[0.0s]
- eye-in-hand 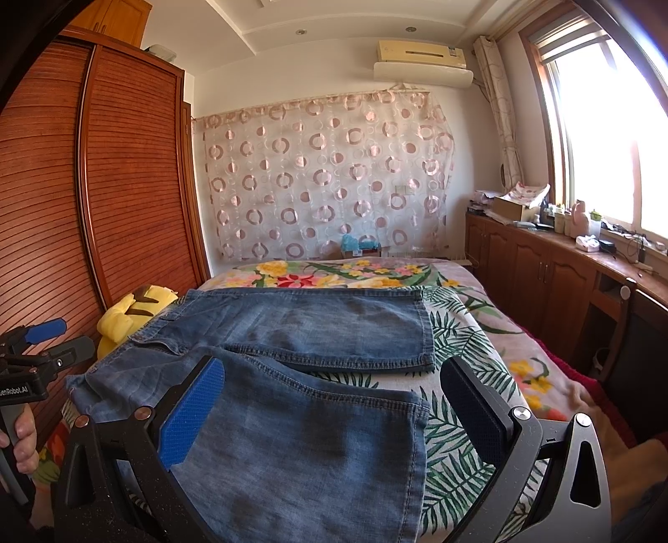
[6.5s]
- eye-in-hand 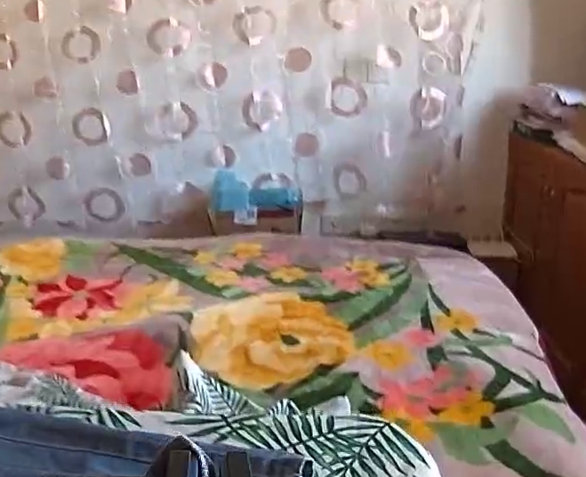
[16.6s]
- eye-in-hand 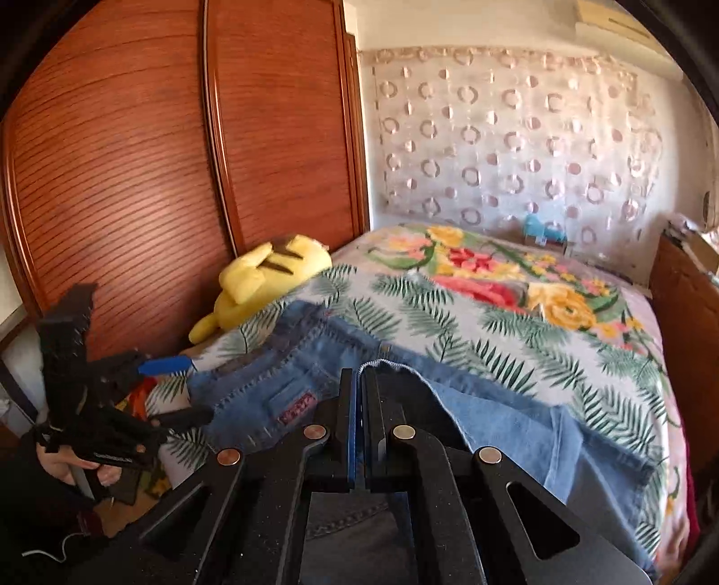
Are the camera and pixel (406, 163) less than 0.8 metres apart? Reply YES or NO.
NO.
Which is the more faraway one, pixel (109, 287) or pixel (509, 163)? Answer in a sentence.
Pixel (509, 163) lies farther out.
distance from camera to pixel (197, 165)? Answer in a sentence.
I'd estimate 0.66 metres.
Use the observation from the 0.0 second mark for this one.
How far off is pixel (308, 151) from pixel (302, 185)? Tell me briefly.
0.29 metres
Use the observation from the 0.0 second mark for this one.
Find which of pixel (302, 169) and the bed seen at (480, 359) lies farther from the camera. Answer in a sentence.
That's pixel (302, 169).
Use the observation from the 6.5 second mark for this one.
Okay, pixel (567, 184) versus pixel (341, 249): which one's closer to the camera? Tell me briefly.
Should be pixel (341, 249).
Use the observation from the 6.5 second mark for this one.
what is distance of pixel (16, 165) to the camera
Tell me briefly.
Roughly 1.94 metres from the viewpoint.
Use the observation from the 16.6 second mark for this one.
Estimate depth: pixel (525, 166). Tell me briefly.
Close to 1.44 metres.
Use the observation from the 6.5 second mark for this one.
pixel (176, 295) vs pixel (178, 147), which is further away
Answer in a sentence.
Pixel (178, 147) is farther.
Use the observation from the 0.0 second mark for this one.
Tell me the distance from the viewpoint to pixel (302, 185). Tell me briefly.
2.01 metres, roughly.
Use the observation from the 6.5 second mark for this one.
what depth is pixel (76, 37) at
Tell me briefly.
Close to 1.84 metres.
